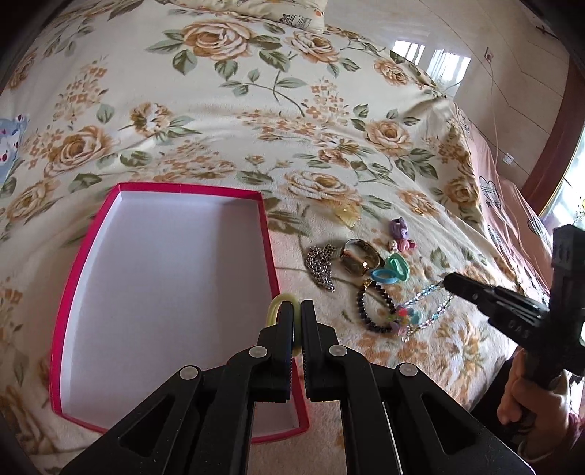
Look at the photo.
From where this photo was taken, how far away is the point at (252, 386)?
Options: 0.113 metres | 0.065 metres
0.065 metres
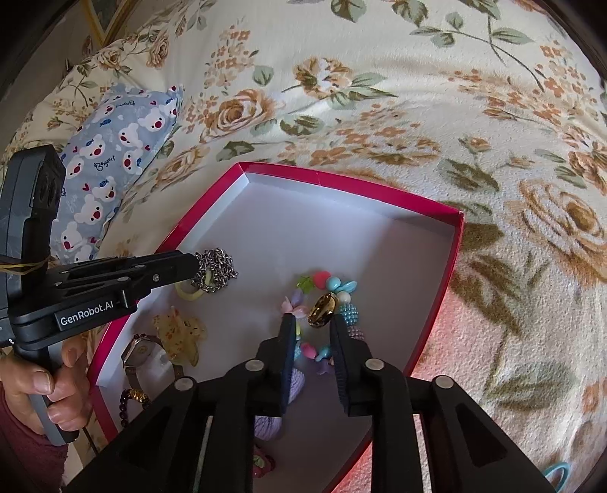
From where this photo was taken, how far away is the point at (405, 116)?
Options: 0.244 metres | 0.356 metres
0.244 metres
